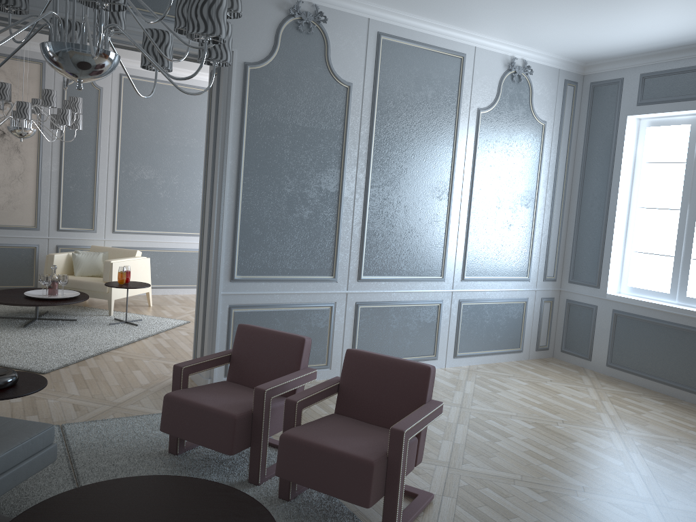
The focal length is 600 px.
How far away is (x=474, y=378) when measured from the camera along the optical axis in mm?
4858

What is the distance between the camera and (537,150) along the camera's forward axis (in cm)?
536

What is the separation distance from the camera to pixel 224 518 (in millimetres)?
2043

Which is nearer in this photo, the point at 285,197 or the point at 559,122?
the point at 285,197

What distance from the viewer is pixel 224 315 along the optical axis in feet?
13.2

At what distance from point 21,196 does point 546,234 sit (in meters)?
5.49

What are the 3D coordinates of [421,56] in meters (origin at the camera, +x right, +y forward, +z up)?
(0.57, 4.62, 1.48)

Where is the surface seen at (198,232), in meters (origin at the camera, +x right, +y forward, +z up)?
(-1.88, 7.59, 0.22)

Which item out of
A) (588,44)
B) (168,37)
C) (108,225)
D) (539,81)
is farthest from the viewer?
(108,225)

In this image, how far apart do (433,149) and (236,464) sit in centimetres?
287

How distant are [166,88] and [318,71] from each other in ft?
12.0

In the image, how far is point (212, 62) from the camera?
2117 mm

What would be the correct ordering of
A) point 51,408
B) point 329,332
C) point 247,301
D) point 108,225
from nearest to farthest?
1. point 51,408
2. point 247,301
3. point 329,332
4. point 108,225

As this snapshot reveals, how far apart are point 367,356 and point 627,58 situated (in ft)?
12.6

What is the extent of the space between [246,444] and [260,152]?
2.01 metres

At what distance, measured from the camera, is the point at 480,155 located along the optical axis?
5031mm

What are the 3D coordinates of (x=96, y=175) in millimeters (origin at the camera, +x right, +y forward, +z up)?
(-2875, 6899, 856)

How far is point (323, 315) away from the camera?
14.5ft

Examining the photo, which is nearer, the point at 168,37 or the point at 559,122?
the point at 168,37

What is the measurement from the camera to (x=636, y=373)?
5.02 m

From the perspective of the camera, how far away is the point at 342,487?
2.35 metres

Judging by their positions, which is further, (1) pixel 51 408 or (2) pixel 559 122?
(2) pixel 559 122

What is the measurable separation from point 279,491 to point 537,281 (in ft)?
11.9
